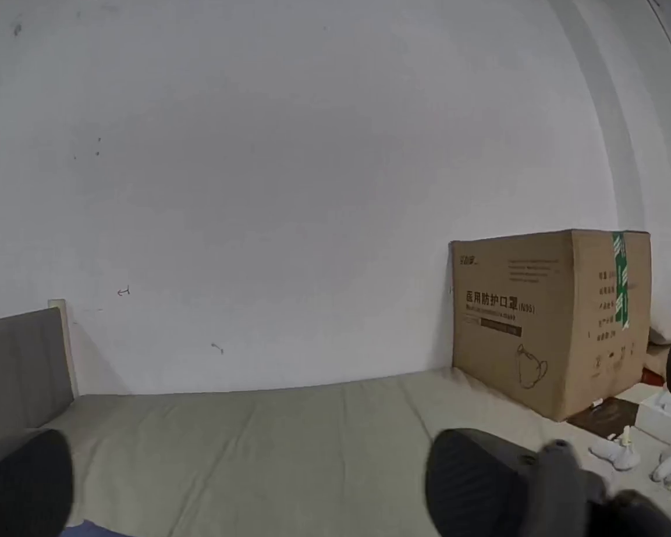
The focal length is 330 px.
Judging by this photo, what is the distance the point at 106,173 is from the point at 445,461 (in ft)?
4.306

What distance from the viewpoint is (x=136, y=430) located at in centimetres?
73.2

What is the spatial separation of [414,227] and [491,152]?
0.555 meters

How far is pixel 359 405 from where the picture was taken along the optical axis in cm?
96.4

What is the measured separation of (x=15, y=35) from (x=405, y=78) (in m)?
1.912

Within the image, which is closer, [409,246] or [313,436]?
[313,436]

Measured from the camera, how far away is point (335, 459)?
0.665 meters

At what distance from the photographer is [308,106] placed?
3.818 feet

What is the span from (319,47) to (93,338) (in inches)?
57.45

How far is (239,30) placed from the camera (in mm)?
1093

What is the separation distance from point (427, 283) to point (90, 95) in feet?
5.071

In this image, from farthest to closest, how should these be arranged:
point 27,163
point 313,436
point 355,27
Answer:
point 355,27, point 27,163, point 313,436

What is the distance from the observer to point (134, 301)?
3.330ft

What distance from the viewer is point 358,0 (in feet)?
3.969

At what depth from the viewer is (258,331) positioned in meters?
1.126

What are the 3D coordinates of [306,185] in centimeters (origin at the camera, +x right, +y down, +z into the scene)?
(-9.5, -29.7, 116.6)

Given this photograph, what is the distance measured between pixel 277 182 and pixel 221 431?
33.02 inches

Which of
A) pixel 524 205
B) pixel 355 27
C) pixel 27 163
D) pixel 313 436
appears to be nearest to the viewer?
pixel 313 436

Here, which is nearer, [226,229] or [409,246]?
[226,229]

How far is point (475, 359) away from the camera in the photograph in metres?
1.161

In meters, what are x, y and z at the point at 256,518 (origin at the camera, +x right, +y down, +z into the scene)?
(-0.110, 0.436, 0.456)

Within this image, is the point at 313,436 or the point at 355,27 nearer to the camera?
the point at 313,436

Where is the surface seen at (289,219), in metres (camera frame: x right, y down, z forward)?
(-0.158, -0.175, 1.153)
